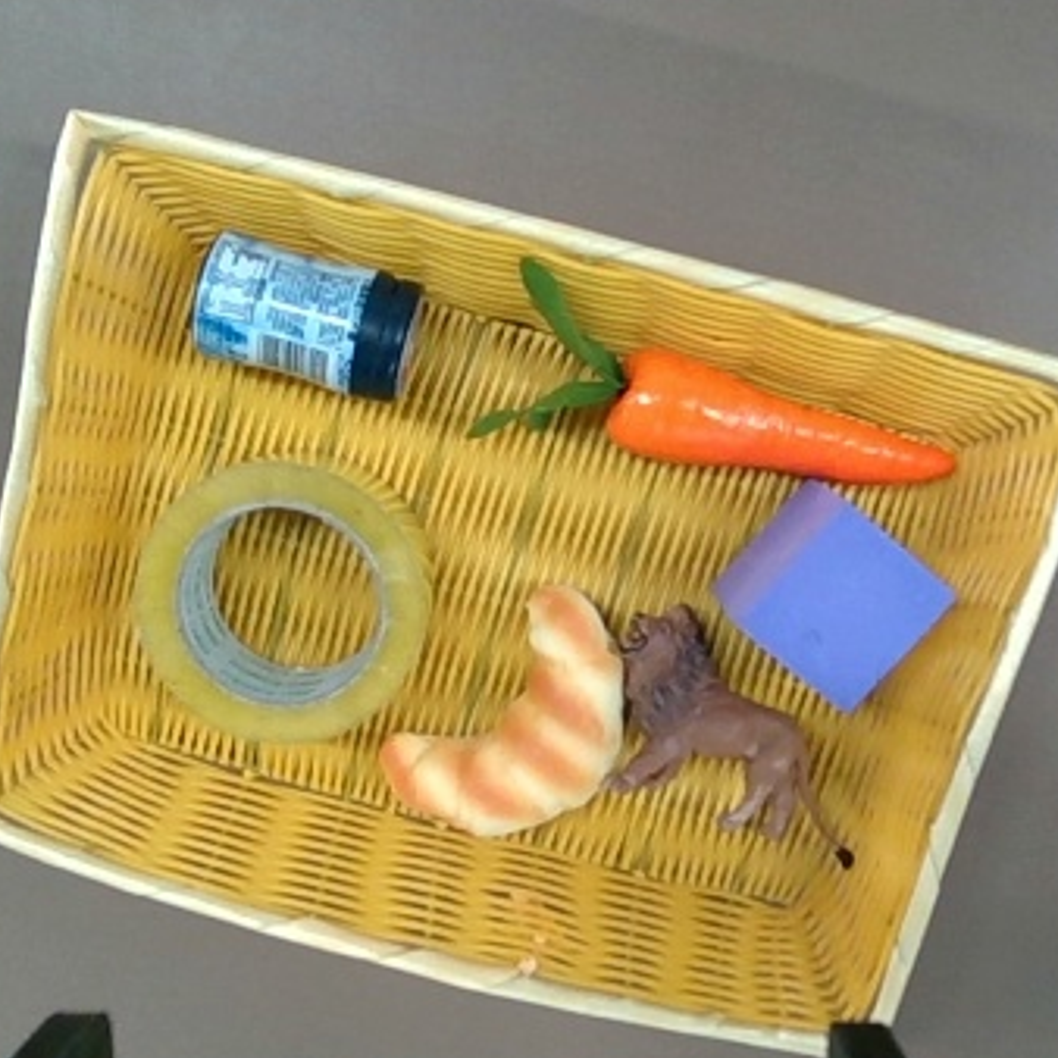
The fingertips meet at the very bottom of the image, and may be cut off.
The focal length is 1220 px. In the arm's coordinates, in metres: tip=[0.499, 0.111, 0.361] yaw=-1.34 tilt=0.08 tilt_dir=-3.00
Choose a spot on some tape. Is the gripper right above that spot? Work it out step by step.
Tape: at (251, 696)
Where the gripper would land: (533, 588)
Gap right in the image ≈ -0.110 m
Gap up in the image ≈ -0.036 m
Image right, in the arm's axes = (cos(yaw), sin(yaw)) = (cos(-1.34), sin(-1.34)) = (0.229, -0.973)
Image up, in the arm's axes = (-sin(yaw), cos(yaw)) = (0.973, 0.229)
Move = gap right · image right + gap up · image up = -0.110 · (0.229, -0.973) + (-0.036) · (0.973, 0.229) = (-0.060, 0.099) m
Target = tip + move = (0.499, 0.111) + (-0.060, 0.099) = (0.439, 0.210) m
Distance to move = √((-0.060)² + 0.099²) = 0.116 m
Lined up (within 0.02 m)? 0.116 ≥ 0.02, so no
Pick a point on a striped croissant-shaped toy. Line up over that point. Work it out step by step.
Striped croissant-shaped toy: at (496, 784)
Where the gripper would land: (533, 588)
Gap right in the image ≈ -0.016 m
Gap up in the image ≈ -0.077 m
Image right, in the arm's axes = (cos(yaw), sin(yaw)) = (cos(-1.34), sin(-1.34)) = (0.229, -0.973)
Image up, in the arm's axes = (-sin(yaw), cos(yaw)) = (0.973, 0.229)
Move = gap right · image right + gap up · image up = -0.016 · (0.229, -0.973) + (-0.077) · (0.973, 0.229) = (-0.079, -0.002) m
Target = tip + move = (0.499, 0.111) + (-0.079, -0.002) = (0.420, 0.109) m
Distance to move = √((-0.079)² + (-0.002)²) = 0.079 m
Already lined up (within 0.02 m)? 0.079 ≥ 0.02, so no
